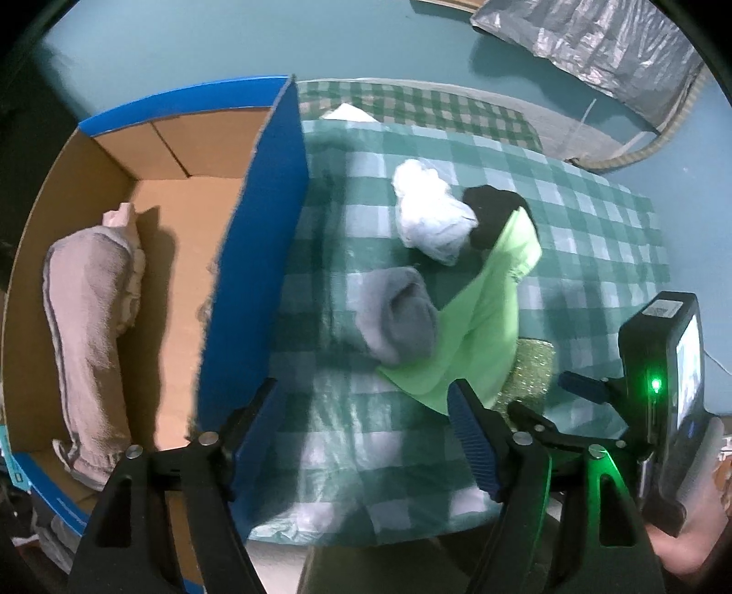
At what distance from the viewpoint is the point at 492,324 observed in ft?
0.64

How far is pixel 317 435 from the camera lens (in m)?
0.19

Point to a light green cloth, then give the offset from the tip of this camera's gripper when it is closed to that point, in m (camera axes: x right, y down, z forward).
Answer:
(481, 329), offset (0.087, -0.018, 0.066)

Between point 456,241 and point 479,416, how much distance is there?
0.13 metres

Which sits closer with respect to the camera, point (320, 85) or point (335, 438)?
point (335, 438)

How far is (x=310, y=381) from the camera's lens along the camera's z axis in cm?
19.4

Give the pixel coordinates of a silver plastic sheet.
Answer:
[594, 36]

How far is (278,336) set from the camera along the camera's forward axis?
198mm

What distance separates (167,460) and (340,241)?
18.7 centimetres

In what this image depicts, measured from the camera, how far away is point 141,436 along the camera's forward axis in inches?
6.64

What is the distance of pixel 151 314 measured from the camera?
19.0cm

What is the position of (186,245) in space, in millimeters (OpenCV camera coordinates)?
(-154, -54, 203)

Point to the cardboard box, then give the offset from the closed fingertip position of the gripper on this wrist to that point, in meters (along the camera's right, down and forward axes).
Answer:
[192,238], offset (-0.148, -0.095, 0.074)

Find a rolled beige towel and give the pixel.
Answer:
[87, 338]

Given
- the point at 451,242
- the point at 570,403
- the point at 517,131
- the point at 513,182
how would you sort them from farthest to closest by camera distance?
1. the point at 517,131
2. the point at 513,182
3. the point at 570,403
4. the point at 451,242

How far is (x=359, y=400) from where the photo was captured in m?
0.19

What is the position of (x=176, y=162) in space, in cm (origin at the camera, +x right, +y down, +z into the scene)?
(-17.3, -13.3, 19.0)

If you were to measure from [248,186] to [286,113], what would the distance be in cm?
5.8

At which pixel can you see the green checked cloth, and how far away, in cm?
(571, 219), 24.3 cm

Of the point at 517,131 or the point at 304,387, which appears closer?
the point at 304,387

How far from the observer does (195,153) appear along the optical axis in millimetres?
181

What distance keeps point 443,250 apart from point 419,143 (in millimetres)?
136
